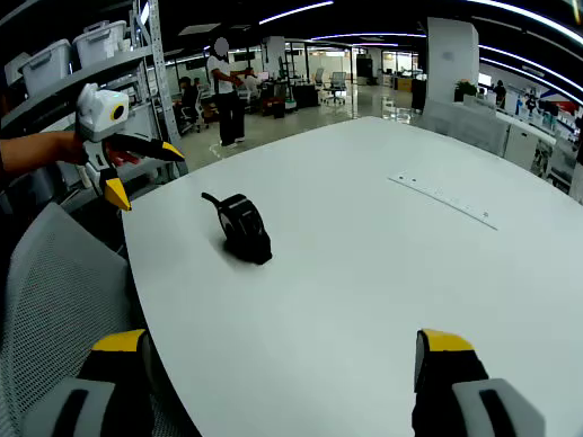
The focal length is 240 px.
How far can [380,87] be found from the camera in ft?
16.616

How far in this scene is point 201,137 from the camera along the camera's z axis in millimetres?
3784

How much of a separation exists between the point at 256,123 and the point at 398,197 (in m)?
4.063

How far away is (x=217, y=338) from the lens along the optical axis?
254 mm

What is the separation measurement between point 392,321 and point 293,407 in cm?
15.5

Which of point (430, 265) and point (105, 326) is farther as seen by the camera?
point (430, 265)

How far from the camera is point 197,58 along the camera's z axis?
4.710 m

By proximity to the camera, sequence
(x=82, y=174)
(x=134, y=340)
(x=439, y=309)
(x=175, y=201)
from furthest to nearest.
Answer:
1. (x=82, y=174)
2. (x=175, y=201)
3. (x=439, y=309)
4. (x=134, y=340)

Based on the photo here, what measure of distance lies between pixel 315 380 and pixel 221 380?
10.2cm

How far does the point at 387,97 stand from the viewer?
467.9 centimetres

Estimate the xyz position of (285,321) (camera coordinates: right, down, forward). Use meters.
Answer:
(-0.006, 0.126, 0.273)

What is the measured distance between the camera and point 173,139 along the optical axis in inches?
39.05

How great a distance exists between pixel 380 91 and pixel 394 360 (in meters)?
6.048

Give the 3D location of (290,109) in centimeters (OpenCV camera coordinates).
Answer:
(-1.4, -228.7, 465.5)

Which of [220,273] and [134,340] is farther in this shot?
[220,273]

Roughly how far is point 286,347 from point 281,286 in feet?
0.302

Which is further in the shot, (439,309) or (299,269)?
(299,269)

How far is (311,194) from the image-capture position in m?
0.510

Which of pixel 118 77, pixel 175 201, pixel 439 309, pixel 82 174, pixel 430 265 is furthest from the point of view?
pixel 118 77

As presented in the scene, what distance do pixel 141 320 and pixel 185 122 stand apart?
14.675ft

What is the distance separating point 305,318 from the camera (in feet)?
0.900

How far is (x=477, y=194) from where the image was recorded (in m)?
0.477

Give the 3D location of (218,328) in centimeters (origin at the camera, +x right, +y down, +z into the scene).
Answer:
(-9.1, 13.8, 26.6)
